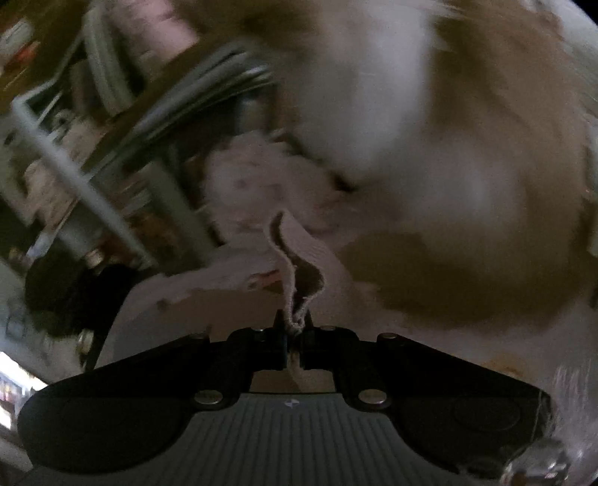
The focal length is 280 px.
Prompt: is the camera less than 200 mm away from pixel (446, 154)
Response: yep

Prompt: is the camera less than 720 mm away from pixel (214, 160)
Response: yep

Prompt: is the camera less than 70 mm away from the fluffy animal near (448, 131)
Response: nope

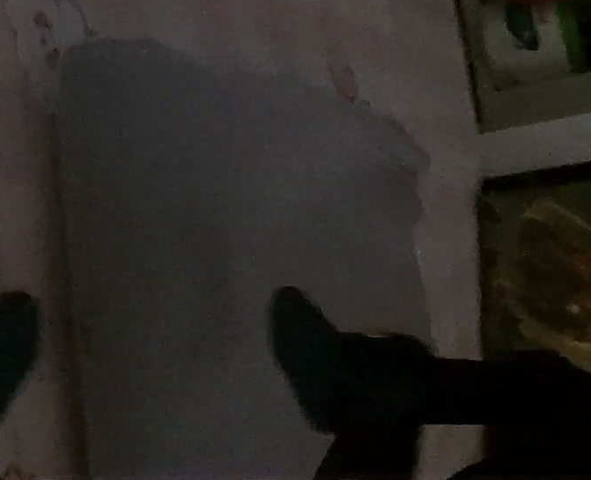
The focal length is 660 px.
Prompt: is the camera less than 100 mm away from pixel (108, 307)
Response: nope

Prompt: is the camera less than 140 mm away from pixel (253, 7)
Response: nope

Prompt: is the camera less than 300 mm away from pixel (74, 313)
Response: yep

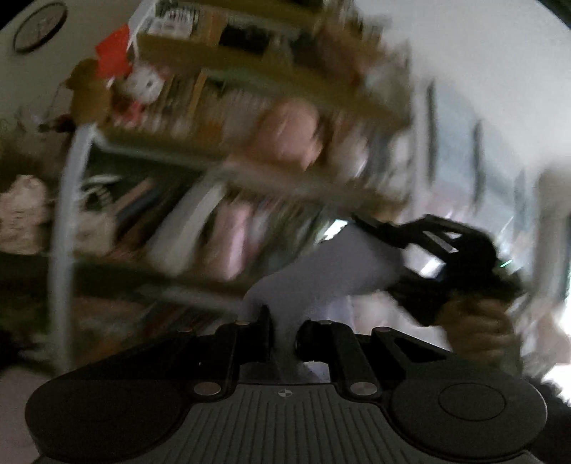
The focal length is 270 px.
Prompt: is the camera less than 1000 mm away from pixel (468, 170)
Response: nope

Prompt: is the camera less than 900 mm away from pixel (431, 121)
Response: nope

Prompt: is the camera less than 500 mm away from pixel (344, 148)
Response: nope

